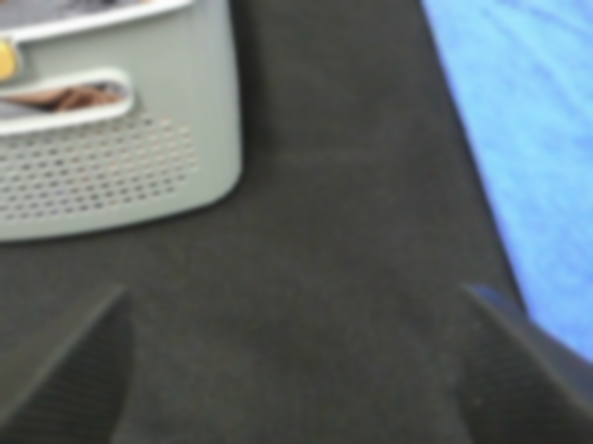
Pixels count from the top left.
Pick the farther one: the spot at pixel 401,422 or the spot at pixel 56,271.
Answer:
the spot at pixel 56,271
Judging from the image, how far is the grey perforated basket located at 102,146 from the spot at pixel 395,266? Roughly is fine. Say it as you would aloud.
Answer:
two hundred eighteen millimetres
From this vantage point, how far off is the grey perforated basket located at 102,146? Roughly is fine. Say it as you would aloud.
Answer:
three hundred fifty-nine millimetres
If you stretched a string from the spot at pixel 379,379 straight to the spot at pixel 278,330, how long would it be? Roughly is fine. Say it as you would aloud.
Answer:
seventy-three millimetres
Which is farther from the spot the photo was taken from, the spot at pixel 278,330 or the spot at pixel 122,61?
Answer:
the spot at pixel 278,330
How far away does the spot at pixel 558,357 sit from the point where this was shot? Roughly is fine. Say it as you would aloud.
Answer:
ninety-one millimetres
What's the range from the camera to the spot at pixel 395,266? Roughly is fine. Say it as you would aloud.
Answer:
four hundred twelve millimetres
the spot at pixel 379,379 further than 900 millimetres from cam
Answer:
no
